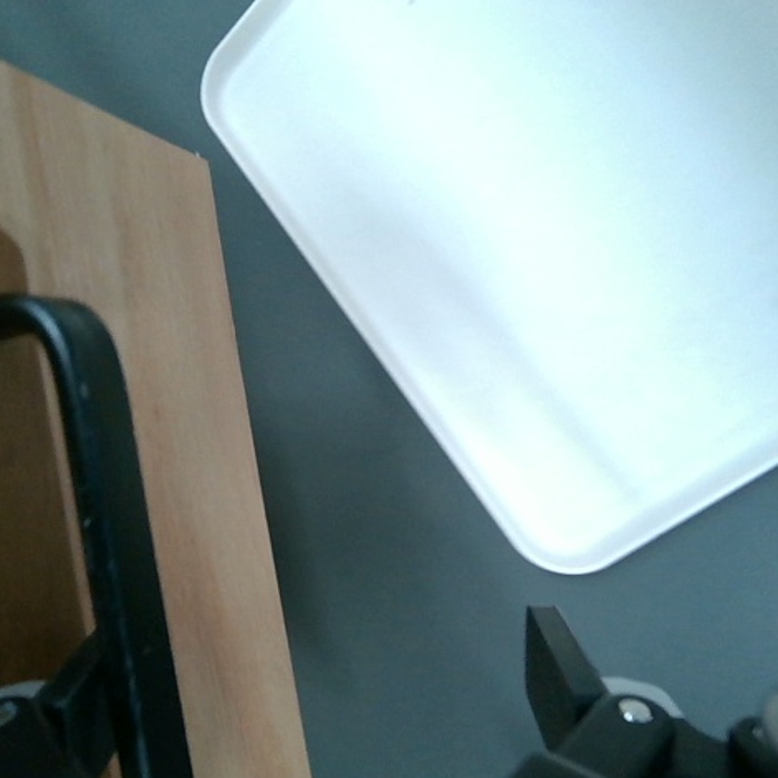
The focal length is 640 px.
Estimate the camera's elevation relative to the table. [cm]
approx. 35.5 cm
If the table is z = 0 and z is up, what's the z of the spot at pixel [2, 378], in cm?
approx. 25.2 cm
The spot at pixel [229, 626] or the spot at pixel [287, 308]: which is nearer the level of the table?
the spot at pixel [287, 308]
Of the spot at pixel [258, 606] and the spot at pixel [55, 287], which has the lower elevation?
the spot at pixel [258, 606]
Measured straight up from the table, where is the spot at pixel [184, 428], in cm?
approx. 18.3 cm
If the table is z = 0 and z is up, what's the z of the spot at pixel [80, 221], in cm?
approx. 20.9 cm
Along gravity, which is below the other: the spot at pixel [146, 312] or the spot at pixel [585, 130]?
the spot at pixel [585, 130]
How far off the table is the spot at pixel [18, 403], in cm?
approx. 24.9 cm
